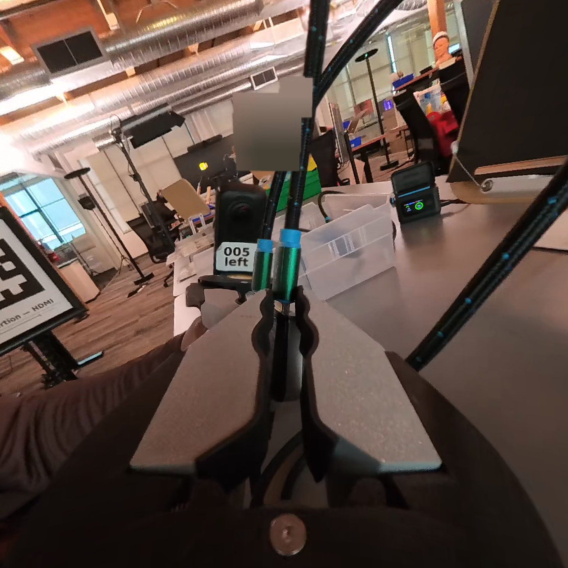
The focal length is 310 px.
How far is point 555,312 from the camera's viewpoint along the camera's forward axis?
264 millimetres

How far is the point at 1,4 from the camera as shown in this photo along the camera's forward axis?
12.725ft

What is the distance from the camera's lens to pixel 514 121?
1.068 feet

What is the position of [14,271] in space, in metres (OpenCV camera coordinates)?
(-0.631, -0.020, 0.748)

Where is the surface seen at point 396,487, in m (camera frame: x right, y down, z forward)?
(0.022, 0.040, 0.056)

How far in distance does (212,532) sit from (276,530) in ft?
0.033

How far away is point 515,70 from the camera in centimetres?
33.4

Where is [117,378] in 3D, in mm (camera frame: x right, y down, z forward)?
(-186, 110, 340)

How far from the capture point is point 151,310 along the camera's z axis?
3.710 m

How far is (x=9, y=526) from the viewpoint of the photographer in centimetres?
29.1

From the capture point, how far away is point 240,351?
0.092 m

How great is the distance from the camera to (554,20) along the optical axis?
1.010 ft

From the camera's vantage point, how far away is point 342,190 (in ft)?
4.263
